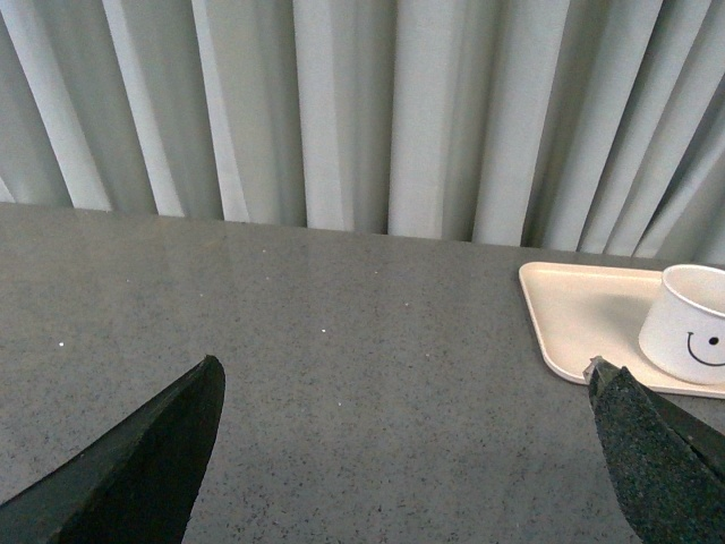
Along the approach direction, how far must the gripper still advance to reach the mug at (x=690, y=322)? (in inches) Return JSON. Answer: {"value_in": 9.9}
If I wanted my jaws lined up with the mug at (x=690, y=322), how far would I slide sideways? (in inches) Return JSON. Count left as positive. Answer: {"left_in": -11.3}
